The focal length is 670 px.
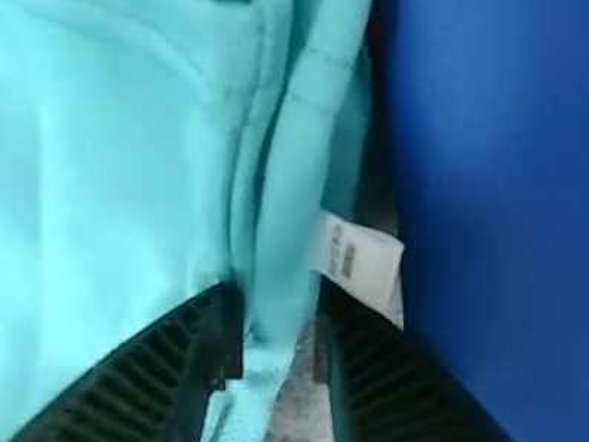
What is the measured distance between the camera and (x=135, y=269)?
0.13m

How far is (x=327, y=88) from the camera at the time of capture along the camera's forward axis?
0.11 m

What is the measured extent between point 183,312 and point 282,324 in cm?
2.0

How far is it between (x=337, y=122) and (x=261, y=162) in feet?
0.05

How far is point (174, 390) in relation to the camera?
101 millimetres

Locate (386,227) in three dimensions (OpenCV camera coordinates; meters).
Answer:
(0.019, 0.001, 0.136)

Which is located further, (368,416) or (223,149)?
(223,149)

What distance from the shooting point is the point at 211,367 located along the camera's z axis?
11.7 centimetres

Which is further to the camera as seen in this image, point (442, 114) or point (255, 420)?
point (255, 420)

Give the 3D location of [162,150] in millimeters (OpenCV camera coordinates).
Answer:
(-24, -13, 123)

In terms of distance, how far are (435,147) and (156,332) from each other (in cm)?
5.4

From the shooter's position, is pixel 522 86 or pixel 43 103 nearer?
pixel 522 86

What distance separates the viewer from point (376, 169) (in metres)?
0.13

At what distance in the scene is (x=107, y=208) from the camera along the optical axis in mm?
127

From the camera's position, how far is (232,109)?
11.4 cm

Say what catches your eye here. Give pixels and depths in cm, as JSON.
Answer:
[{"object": "blue shirt", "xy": [566, 163], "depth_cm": 10.1}]

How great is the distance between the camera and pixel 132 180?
12.5cm
